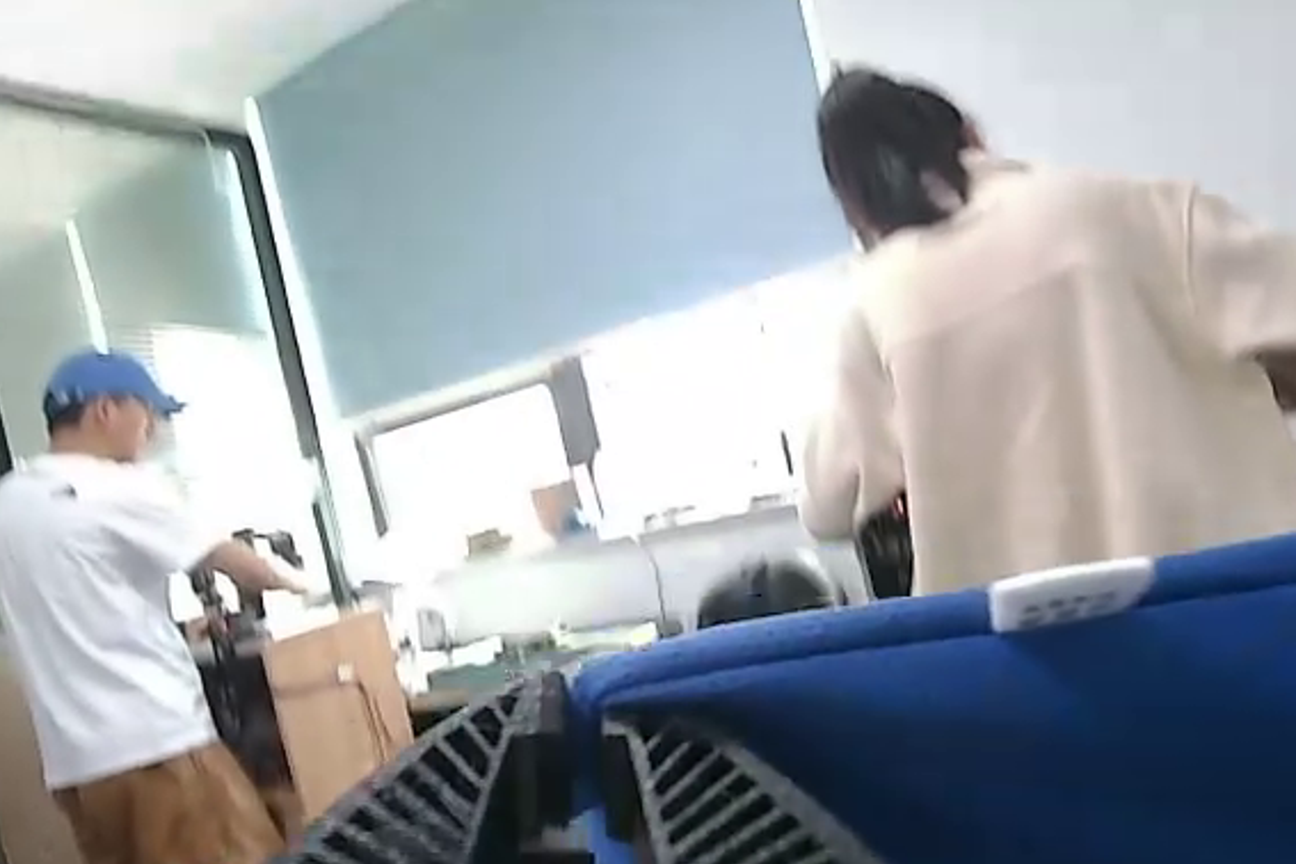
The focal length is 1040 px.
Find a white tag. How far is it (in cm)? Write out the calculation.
Position in the image: (1073, 590)
Edge pixels: (990, 610), (1153, 578)
Apparent size = √((1153 - 990)² + (610 - 578)²) = 166 px
Actual size ≈ 2.0 cm
Distance from the camera = focal length × actual size / apparent size = 1040 × 2.0 / 166 = 12.5 cm
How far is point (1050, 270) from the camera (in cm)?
95.8
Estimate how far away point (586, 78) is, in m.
2.723
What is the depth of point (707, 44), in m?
2.529
